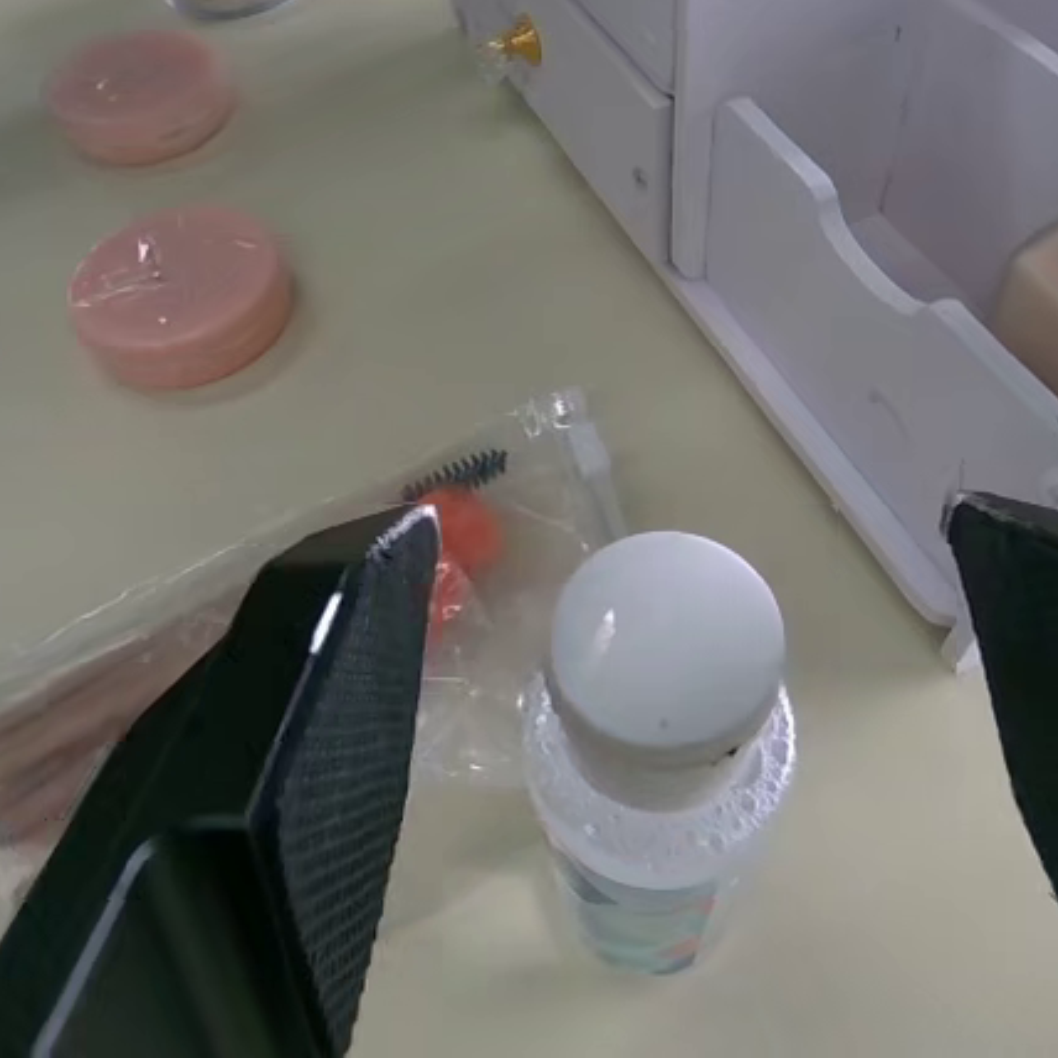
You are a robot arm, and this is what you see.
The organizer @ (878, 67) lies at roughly 22 cm from the camera.
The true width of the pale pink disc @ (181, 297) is 5 cm.
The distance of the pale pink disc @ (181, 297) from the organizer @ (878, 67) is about 18 cm.
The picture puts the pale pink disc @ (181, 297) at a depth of 25 cm.
